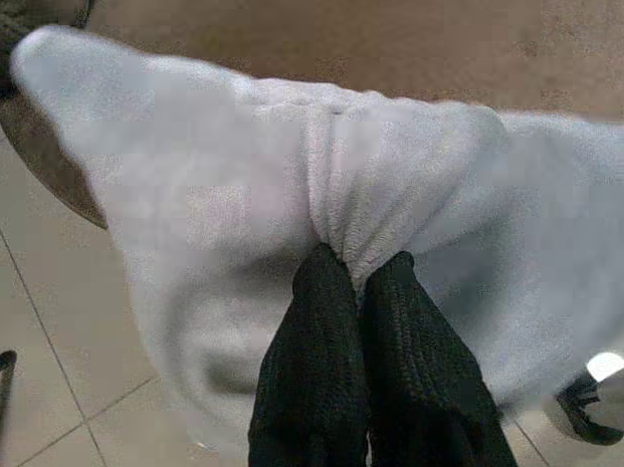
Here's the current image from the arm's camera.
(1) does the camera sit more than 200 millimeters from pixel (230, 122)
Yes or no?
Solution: No.
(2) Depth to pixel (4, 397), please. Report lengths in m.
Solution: Somewhere near 0.688 meters.
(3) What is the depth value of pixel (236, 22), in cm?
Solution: Pixel (236, 22) sits about 33.6 centimeters away.
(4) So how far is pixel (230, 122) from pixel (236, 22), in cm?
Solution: I get 28.6 centimeters.
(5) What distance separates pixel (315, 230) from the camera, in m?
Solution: I'd estimate 0.091 meters.
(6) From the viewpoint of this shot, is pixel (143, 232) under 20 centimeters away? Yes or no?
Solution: Yes.
